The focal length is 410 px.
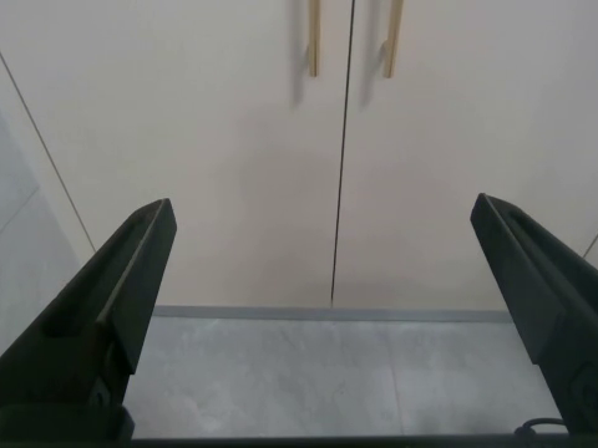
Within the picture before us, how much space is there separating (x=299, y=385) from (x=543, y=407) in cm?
48.2

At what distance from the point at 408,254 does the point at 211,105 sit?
1.340ft

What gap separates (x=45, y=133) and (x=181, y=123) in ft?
0.592

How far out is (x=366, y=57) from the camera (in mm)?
471

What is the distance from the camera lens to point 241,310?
90.4 centimetres

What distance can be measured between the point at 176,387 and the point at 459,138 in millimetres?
704

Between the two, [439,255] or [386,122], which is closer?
[386,122]

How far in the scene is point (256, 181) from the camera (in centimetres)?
59.0

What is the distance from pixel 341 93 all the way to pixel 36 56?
0.355 metres

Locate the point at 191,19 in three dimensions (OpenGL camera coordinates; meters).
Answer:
(-0.116, 0.220, -0.439)

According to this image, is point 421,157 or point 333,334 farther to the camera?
point 333,334

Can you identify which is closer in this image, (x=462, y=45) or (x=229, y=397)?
(x=462, y=45)

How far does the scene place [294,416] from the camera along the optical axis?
0.789m

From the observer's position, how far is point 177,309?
2.975ft

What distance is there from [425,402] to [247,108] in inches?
25.93

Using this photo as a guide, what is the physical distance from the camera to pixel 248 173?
58.1 centimetres

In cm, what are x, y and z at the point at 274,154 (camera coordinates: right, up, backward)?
(-3.3, 9.4, -56.0)

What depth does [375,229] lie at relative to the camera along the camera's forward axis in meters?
0.663

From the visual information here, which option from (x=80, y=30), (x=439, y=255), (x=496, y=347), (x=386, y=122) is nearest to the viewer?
(x=80, y=30)

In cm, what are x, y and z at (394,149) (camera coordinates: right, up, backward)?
(13.0, 10.1, -55.8)

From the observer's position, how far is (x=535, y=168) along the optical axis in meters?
0.576

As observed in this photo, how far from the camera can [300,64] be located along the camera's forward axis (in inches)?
18.69

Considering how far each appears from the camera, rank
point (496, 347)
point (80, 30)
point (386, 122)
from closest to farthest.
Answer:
point (80, 30) → point (386, 122) → point (496, 347)
